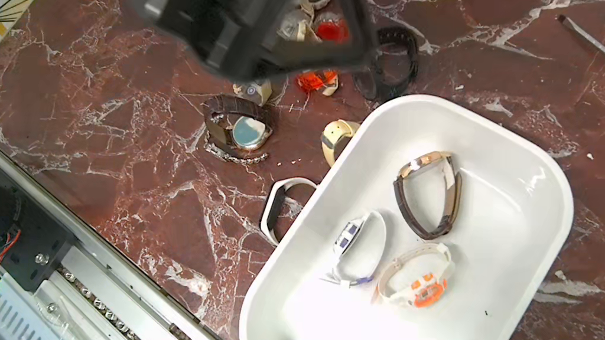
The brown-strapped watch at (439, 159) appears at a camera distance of 34 centimetres.
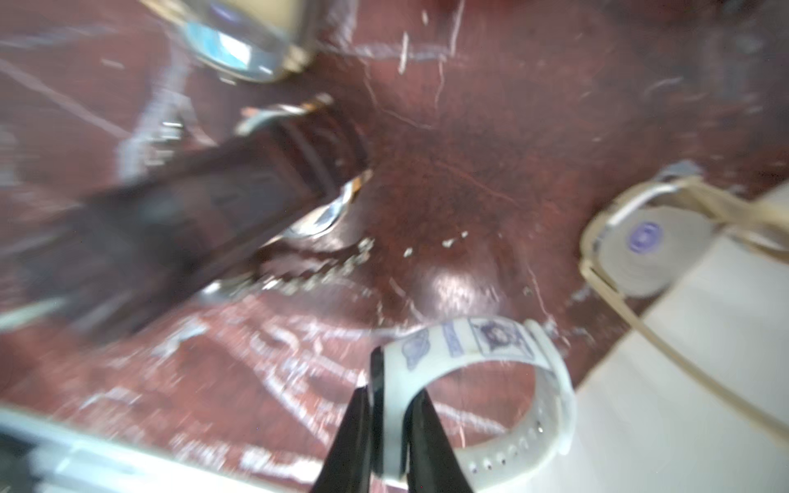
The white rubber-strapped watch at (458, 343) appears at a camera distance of 8 centimetres.
